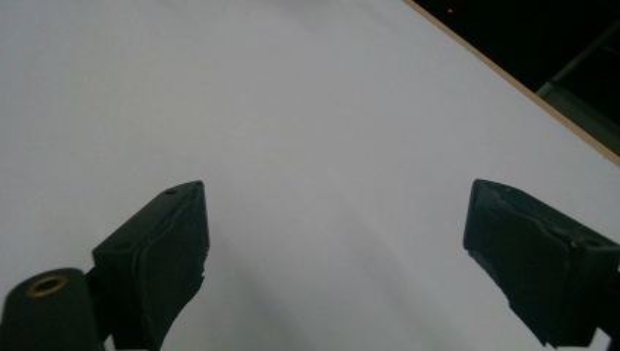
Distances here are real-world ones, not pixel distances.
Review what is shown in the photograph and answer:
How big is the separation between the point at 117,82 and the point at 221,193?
0.09m

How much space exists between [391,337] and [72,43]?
24.1cm

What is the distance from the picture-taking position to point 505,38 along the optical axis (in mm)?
1482

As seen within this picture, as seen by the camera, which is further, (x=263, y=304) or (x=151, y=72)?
(x=151, y=72)

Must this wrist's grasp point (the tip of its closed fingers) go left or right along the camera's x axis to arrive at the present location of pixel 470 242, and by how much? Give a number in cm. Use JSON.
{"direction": "right", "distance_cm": 3.9}

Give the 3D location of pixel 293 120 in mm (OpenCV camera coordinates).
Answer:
(-11, -36, 213)

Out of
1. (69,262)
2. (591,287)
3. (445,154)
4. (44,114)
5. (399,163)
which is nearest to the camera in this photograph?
(591,287)

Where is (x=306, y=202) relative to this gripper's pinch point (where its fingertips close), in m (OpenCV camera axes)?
(-0.010, 0.008, 0.062)

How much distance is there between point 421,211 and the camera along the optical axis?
20.1 centimetres

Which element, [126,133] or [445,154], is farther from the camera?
[445,154]

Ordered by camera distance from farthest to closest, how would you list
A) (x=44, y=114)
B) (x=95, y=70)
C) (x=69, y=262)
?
(x=95, y=70), (x=44, y=114), (x=69, y=262)

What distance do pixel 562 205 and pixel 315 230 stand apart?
0.733ft

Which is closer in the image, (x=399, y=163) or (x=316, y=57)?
(x=399, y=163)

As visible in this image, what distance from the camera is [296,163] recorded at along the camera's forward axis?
0.19m

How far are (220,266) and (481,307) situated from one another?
13.9 centimetres

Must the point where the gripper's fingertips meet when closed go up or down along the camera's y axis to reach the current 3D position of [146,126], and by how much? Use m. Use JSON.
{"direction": "up", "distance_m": 0.033}

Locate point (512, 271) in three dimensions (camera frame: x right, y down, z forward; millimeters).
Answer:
(50, 23, 77)

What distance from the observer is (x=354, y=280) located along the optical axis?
15.5cm

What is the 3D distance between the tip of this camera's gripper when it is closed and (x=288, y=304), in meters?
0.06

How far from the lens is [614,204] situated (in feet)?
0.94

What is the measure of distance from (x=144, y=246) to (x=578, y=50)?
5.586 ft

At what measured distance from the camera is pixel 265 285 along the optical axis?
14.0 centimetres

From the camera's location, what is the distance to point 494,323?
0.548 feet

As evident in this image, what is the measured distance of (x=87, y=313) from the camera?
4.9cm

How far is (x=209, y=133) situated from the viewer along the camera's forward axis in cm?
18.2

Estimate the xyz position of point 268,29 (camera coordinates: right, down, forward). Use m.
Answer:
(-0.036, -0.127, 0.277)

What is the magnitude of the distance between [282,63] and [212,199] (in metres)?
0.14
